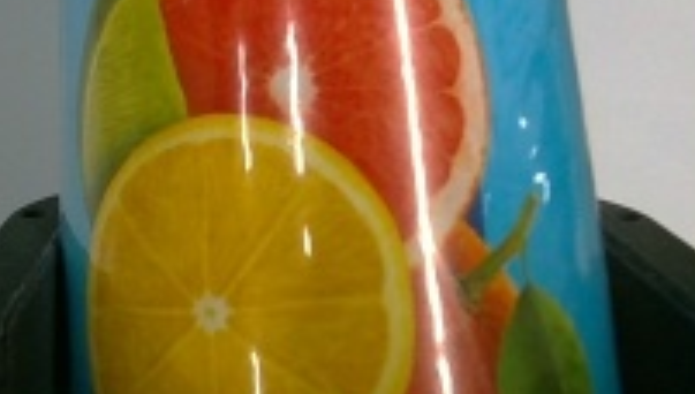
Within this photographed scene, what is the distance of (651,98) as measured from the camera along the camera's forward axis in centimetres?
33.0

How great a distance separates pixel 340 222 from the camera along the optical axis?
0.182 ft

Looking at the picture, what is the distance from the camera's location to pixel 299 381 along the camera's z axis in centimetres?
5.5

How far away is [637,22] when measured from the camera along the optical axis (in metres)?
0.33

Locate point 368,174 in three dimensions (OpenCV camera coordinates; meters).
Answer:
(0.001, -0.002, 0.056)

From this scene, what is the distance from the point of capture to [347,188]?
0.06 m

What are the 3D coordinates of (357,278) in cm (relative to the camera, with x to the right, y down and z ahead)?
(0.1, 0.6, 5.5)

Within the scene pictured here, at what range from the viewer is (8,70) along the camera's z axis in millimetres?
202

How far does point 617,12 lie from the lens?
0.32 m

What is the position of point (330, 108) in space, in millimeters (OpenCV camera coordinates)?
(-1, -7, 56)

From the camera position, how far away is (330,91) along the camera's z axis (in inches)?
2.22

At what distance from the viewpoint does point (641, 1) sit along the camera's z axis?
0.33 m
